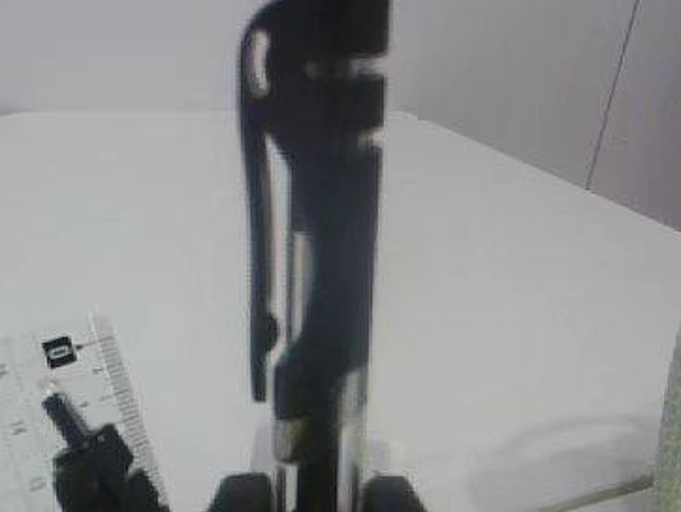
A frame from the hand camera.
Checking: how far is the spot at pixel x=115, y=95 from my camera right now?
82.4 cm.
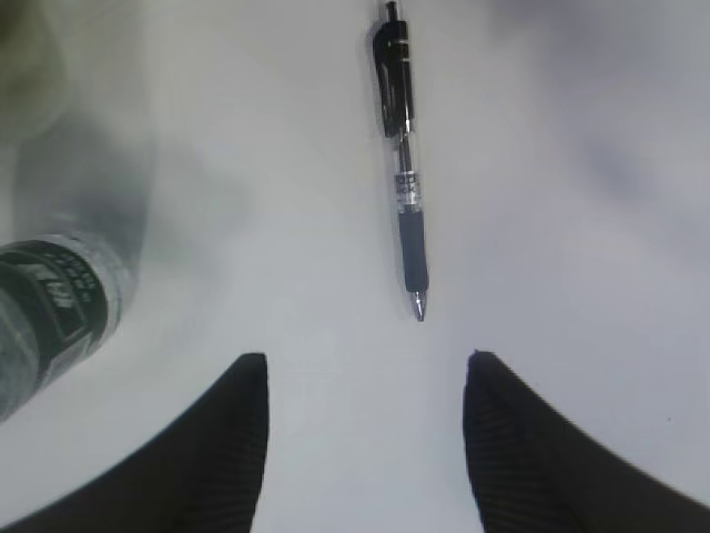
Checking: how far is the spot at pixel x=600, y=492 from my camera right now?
6.9 cm.
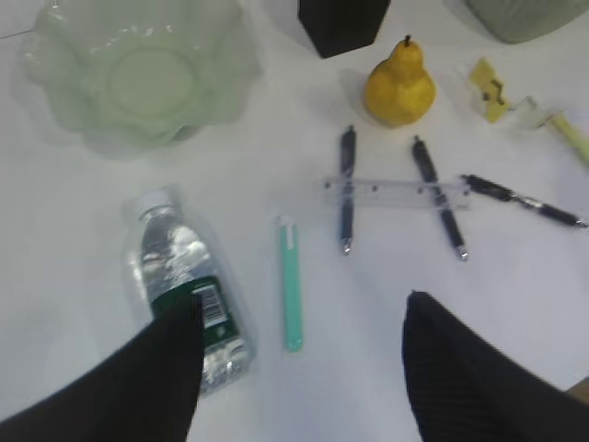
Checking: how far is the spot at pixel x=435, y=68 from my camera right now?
55.4 cm.
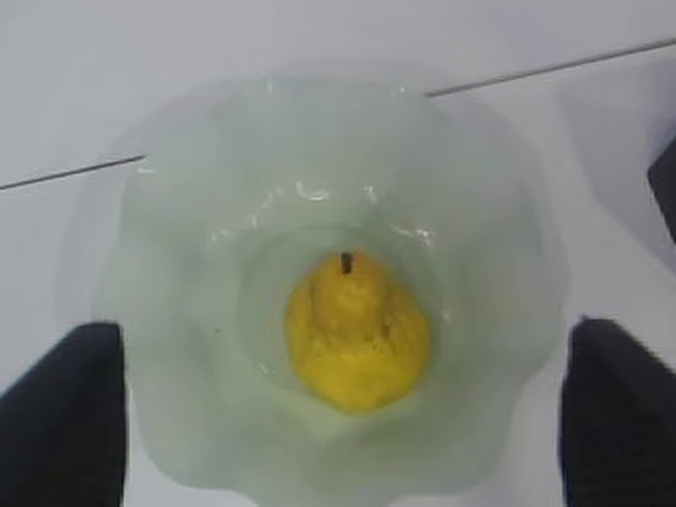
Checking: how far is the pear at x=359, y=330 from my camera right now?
44.5 cm.
